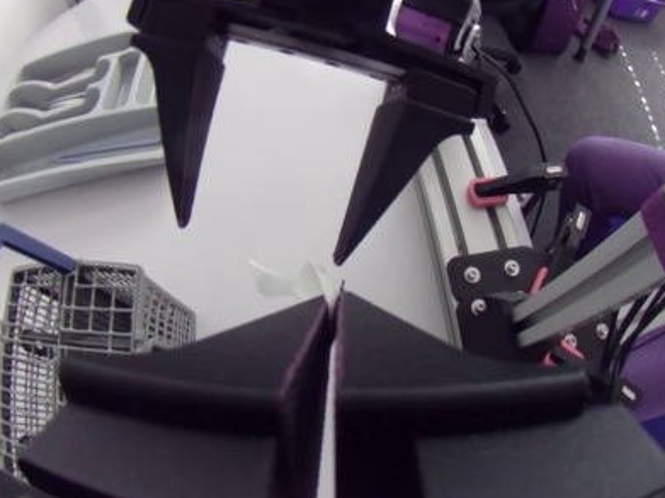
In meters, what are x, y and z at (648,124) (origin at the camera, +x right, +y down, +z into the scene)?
(1.578, -0.561, 1.367)

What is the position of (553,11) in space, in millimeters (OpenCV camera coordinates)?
(961, -999, 1227)

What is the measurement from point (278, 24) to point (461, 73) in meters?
0.08

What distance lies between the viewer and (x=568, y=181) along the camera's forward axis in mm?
707

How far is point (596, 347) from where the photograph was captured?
11.38 inches

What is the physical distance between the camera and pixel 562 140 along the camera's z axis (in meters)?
1.32

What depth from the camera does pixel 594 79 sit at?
1.47 m

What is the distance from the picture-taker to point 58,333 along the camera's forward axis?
0.23 metres

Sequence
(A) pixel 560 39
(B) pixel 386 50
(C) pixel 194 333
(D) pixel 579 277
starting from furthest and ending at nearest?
(A) pixel 560 39 > (C) pixel 194 333 > (D) pixel 579 277 > (B) pixel 386 50

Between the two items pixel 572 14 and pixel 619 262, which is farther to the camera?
pixel 572 14

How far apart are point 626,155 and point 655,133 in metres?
1.31

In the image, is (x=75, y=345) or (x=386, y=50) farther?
(x=75, y=345)

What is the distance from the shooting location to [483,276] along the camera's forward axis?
0.32 meters

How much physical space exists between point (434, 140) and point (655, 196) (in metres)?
0.10

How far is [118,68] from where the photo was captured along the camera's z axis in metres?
0.46

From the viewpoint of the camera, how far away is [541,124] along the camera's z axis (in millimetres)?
1352

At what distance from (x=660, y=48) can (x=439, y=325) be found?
9.282 ft

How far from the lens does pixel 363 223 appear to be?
161mm

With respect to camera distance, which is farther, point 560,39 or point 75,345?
point 560,39

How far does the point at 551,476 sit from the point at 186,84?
150mm

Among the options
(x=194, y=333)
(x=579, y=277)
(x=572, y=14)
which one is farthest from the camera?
(x=572, y=14)

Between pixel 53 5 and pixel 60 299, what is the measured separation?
3.776 ft

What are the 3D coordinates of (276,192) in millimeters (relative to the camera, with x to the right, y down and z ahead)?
(-61, -60, 411)
